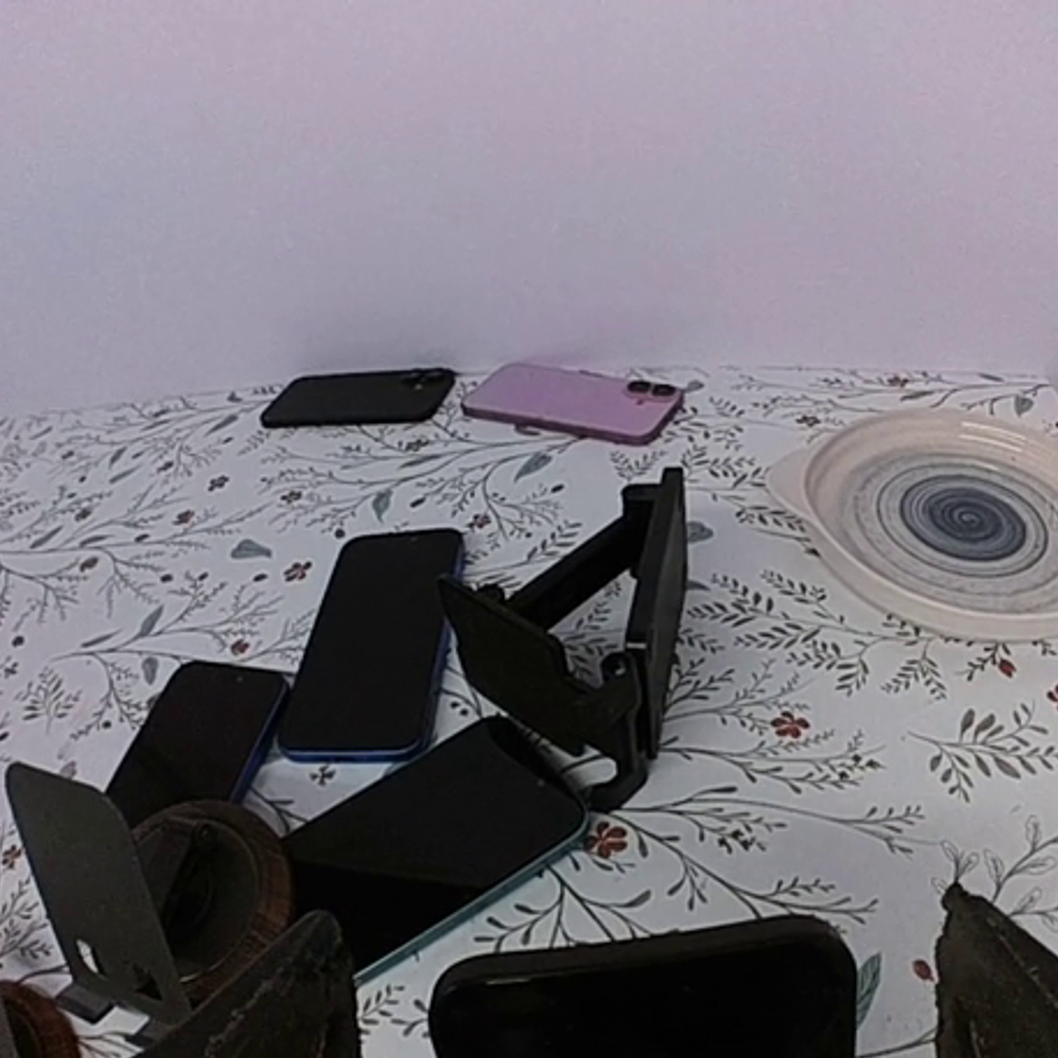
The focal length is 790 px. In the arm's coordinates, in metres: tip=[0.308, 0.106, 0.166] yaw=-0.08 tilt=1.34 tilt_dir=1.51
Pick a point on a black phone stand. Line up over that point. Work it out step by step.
Black phone stand: at (510, 654)
Spot straight below the gripper: (656, 1002)
Error right in the picture ≈ -0.056 m
Error up in the picture ≈ 0.164 m
Picture right, in the arm's axes = (cos(yaw), sin(yaw)) = (cos(-0.08), sin(-0.08)) = (0.997, -0.080)
Picture up, in the arm's axes = (-sin(yaw), cos(yaw)) = (0.080, 0.997)
Move = error right · picture right + error up · picture up = -0.056 · (0.997, -0.080) + 0.164 · (0.080, 0.997) = (-0.043, 0.168) m
Target = tip + move = (0.308, 0.106) + (-0.043, 0.168) = (0.265, 0.274) m
Distance to move = √((-0.043)² + 0.168²) = 0.173 m
Lined up to begin with (within 0.02 m)? 0.173 ≥ 0.02, so no
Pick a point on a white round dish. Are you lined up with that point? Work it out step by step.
White round dish: at (980, 531)
Spot straight below the gripper: (656, 1002)
Error right in the picture ≈ 0.170 m
Error up in the picture ≈ 0.268 m
Picture right, in the arm's axes = (cos(yaw), sin(yaw)) = (cos(-0.08), sin(-0.08)) = (0.997, -0.080)
Picture up, in the arm's axes = (-sin(yaw), cos(yaw)) = (0.080, 0.997)
Move = error right · picture right + error up · picture up = 0.170 · (0.997, -0.080) + 0.268 · (0.080, 0.997) = (0.191, 0.254) m
Target = tip + move = (0.308, 0.106) + (0.191, 0.254) = (0.499, 0.360) m
Distance to move = √(0.191² + 0.254²) = 0.318 m
Lined up (within 0.02 m)? 0.318 ≥ 0.02, so no
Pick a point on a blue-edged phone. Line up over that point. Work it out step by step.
Blue-edged phone: at (475, 816)
Spot straight below the gripper: (656, 1002)
Error right in the picture ≈ -0.073 m
Error up in the picture ≈ 0.118 m
Picture right, in the arm's axes = (cos(yaw), sin(yaw)) = (cos(-0.08), sin(-0.08)) = (0.997, -0.080)
Picture up, in the arm's axes = (-sin(yaw), cos(yaw)) = (0.080, 0.997)
Move = error right · picture right + error up · picture up = -0.073 · (0.997, -0.080) + 0.118 · (0.080, 0.997) = (-0.063, 0.123) m
Target = tip + move = (0.308, 0.106) + (-0.063, 0.123) = (0.245, 0.229) m
Distance to move = √((-0.063)² + 0.123²) = 0.138 m
Lined up to begin with (within 0.02 m)? 0.138 ≥ 0.02, so no
